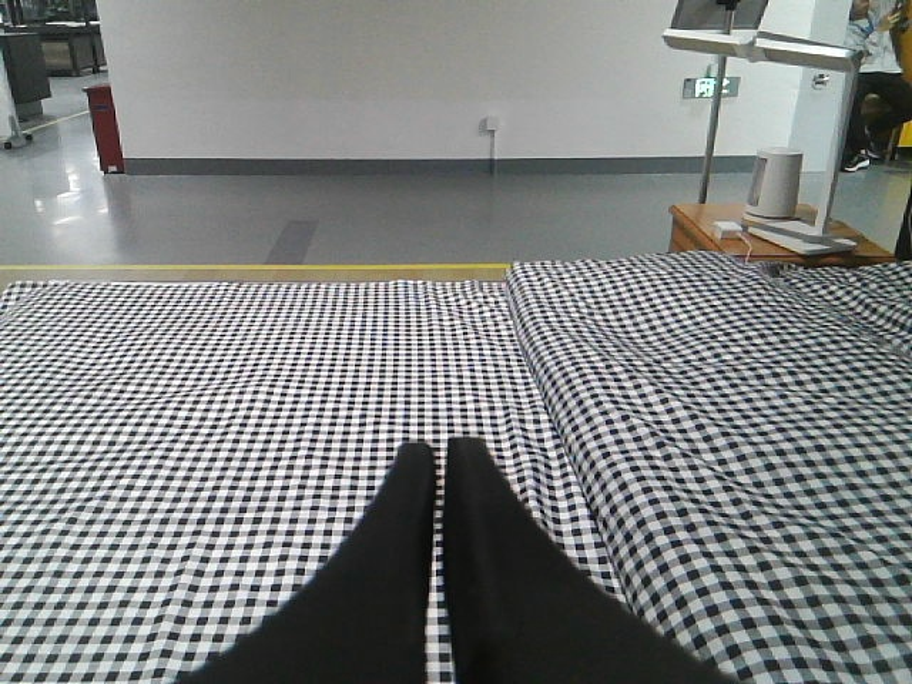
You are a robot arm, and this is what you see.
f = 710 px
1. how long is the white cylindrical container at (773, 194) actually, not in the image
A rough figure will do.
approx. 0.18 m
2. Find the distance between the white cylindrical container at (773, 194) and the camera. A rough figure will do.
approx. 1.82 m
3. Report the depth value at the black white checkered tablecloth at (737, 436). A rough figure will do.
approx. 0.81 m
